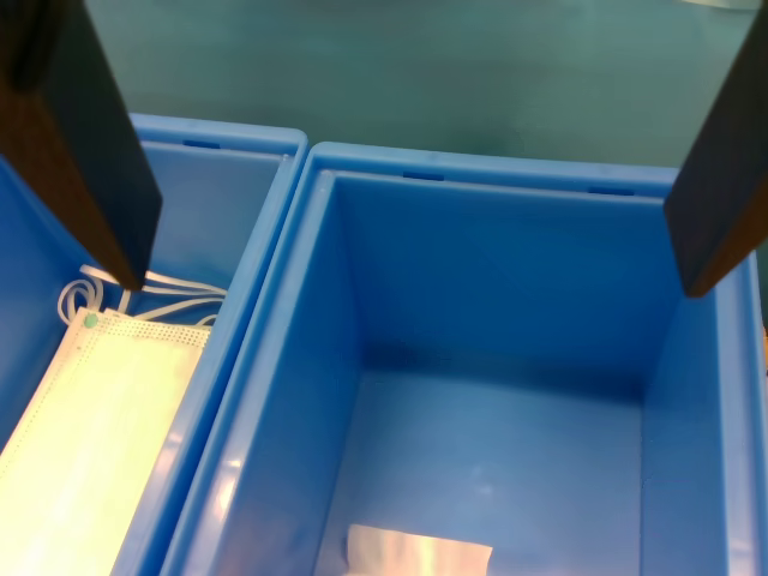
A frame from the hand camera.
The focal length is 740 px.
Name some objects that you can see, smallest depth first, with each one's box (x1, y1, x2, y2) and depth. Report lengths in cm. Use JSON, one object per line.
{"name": "blue plastic bin", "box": [0, 115, 306, 575], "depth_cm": 29.9}
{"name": "white face mask", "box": [0, 266, 226, 576], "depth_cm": 32.3}
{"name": "blue plastic bin", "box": [163, 144, 768, 576], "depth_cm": 34.4}

